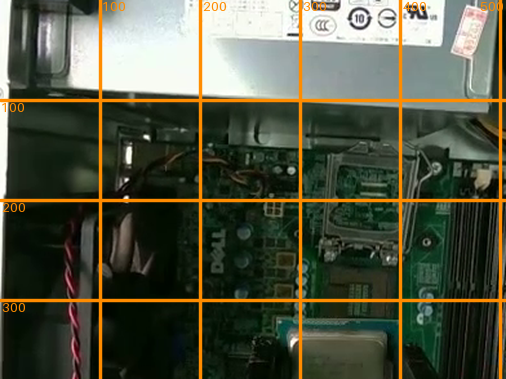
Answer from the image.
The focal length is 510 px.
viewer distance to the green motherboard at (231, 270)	0.30m.
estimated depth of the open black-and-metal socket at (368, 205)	0.30m.
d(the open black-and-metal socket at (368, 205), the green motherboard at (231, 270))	0.09m.
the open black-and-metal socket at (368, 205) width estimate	0.05m.
